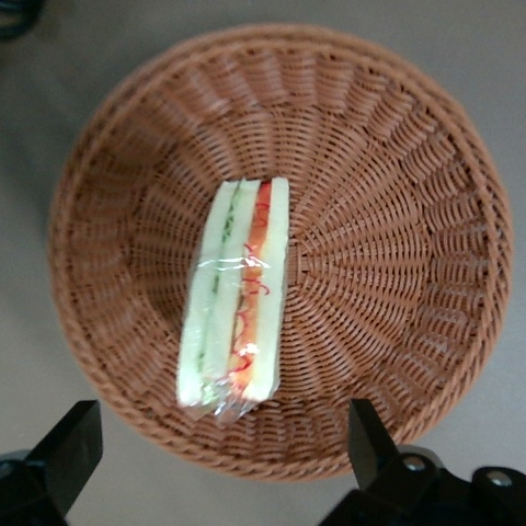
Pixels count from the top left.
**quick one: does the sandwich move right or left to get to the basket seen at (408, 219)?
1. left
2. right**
2

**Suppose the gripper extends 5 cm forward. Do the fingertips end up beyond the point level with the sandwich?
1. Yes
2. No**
2

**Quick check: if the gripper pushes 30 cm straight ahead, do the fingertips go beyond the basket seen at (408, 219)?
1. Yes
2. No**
1

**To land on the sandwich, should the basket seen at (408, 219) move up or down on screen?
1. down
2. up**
1

